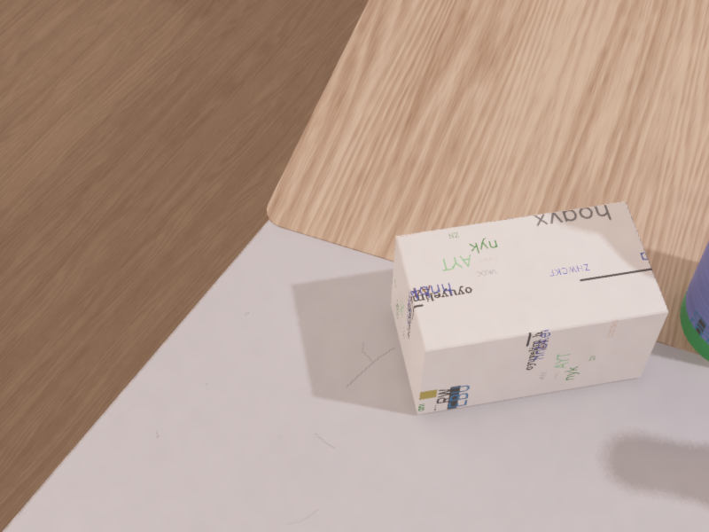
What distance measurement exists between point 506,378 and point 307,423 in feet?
0.374

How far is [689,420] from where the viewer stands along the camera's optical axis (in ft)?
2.275

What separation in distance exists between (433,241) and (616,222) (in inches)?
4.01

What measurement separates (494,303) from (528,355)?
0.118 ft

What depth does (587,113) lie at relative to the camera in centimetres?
81.5

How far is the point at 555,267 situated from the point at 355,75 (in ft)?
0.788

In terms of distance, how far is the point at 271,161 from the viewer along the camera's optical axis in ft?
6.494

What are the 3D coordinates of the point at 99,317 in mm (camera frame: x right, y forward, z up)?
(-377, 1816, -77)

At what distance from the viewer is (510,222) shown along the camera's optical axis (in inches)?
26.59

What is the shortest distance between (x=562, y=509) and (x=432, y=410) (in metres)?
0.089

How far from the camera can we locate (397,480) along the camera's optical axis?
67.2 centimetres

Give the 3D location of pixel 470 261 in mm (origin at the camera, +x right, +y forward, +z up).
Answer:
(62, 661, 3)

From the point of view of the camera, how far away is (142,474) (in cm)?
67.2

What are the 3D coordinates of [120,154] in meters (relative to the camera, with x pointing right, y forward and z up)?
(-0.379, 1.984, 0.180)

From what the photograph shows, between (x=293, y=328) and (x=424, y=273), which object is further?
(x=293, y=328)

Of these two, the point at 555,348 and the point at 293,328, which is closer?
the point at 555,348

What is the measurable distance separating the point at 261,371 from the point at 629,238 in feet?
0.725

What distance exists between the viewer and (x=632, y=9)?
868 millimetres

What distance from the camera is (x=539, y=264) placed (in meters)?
0.660

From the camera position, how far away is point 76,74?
6.815ft

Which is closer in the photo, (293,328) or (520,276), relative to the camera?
(520,276)
